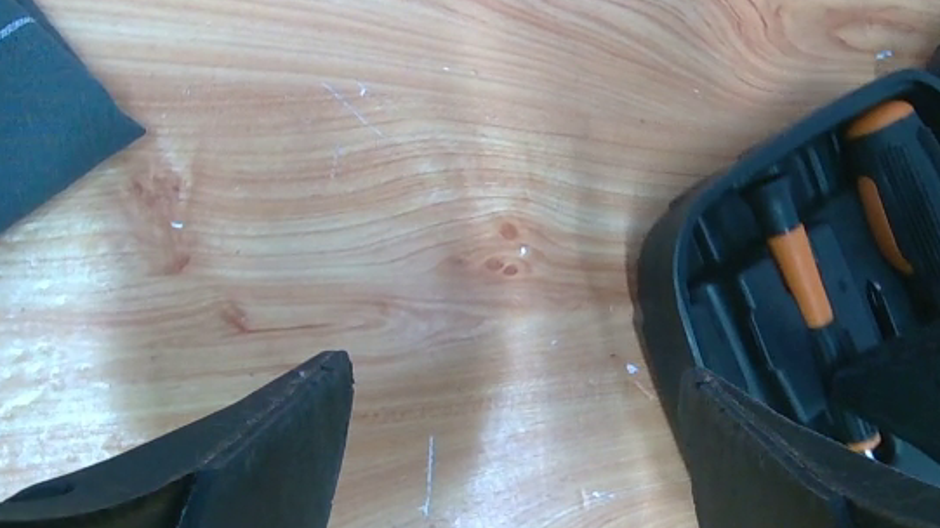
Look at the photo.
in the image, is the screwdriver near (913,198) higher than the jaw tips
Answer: Yep.
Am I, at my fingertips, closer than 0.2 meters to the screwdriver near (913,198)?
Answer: Yep.
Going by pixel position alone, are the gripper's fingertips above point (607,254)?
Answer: Nope.
